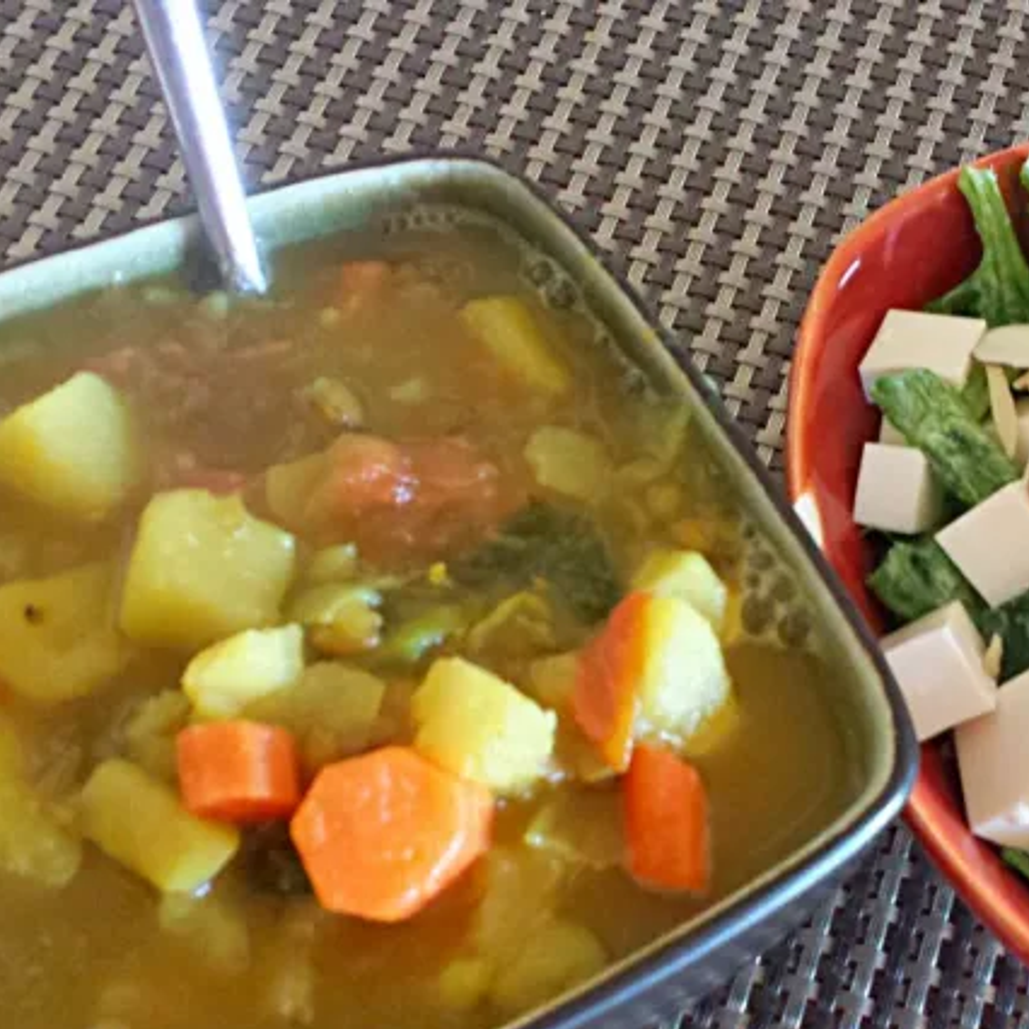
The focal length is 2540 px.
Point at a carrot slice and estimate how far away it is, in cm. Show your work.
Location: (390, 832)
Edge pixels: (303, 856), (493, 805)
Apparent size = √((493 − 303)² + (856 − 805)²) = 197 px
Physical size ≈ 2.7 cm
Distance = focal length × physical size / apparent size = 2540 × 2.7 / 197 = 34.8 cm
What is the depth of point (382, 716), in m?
0.367
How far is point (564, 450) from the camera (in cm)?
39.3
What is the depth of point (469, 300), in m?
0.408
